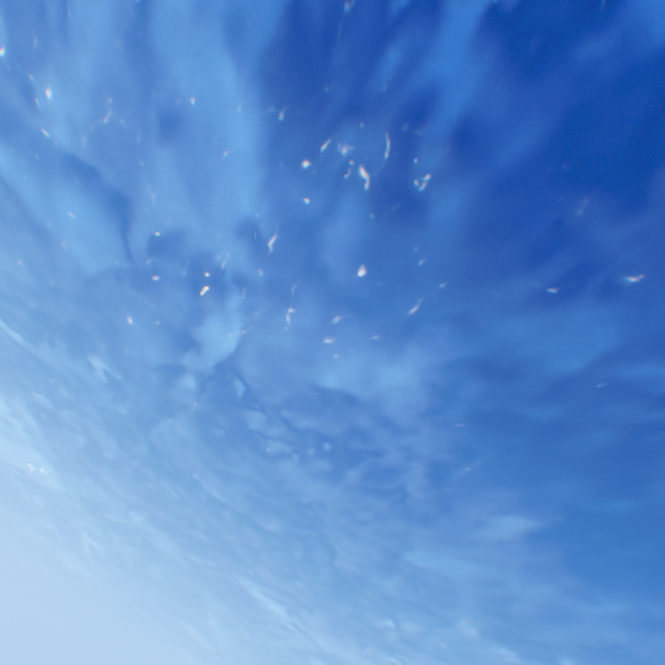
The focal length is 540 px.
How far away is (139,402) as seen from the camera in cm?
1711

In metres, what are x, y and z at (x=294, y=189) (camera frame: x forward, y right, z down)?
(9.50, -0.70, -2.30)

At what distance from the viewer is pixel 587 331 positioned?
344 inches

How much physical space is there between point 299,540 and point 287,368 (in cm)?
842

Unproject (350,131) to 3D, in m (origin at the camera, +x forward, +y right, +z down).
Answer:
(8.49, 0.19, -2.82)

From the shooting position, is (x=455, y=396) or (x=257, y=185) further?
(x=455, y=396)

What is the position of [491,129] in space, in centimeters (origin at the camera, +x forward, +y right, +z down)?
(768, 193, -247)

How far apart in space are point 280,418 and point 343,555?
6310 millimetres

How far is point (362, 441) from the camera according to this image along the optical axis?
12.9m

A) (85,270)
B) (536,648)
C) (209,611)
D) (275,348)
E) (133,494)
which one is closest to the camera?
(275,348)

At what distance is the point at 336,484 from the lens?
14.6 metres

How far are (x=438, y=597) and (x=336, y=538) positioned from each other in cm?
348

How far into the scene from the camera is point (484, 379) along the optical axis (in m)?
10.1

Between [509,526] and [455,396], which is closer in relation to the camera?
[455,396]

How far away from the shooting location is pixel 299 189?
9450mm

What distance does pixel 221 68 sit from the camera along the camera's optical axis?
346 inches

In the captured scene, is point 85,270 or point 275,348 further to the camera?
point 85,270

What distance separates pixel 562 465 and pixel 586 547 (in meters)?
2.49

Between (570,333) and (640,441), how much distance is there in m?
2.38

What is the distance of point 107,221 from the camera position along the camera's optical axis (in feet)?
40.0

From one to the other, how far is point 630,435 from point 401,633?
44.2 ft

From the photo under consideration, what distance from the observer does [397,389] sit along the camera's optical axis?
1128cm

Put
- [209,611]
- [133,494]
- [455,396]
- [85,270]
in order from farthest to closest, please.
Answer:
[209,611]
[133,494]
[85,270]
[455,396]
